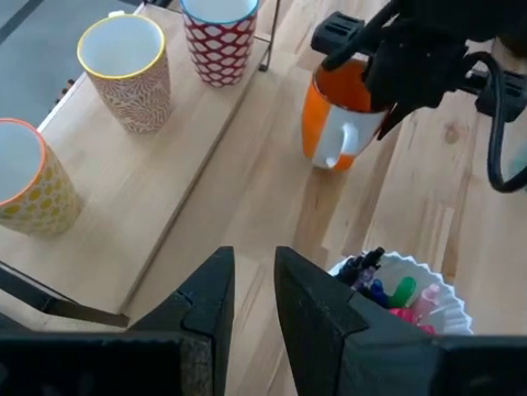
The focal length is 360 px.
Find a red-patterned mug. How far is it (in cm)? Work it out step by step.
Position in the image: (220, 20)
Edges: (188, 43), (251, 43)
Span in the image = 251 − 188 = 63 px
Actual span ≈ 7.0 cm
Depth = focal length × actual span / span in the image = 360 × 7.0 / 63 = 40.0 cm
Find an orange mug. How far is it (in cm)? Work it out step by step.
Position in the image: (342, 124)
Edges: (303, 114), (385, 114)
Span in the image = 385 − 303 = 82 px
Actual span ≈ 8.1 cm
Depth = focal length × actual span / span in the image = 360 × 8.1 / 82 = 35.6 cm
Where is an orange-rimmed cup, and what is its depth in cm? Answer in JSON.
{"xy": [2, 176], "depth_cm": 31.3}
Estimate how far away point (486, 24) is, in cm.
21.0
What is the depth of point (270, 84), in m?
0.512
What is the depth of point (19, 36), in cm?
176.6
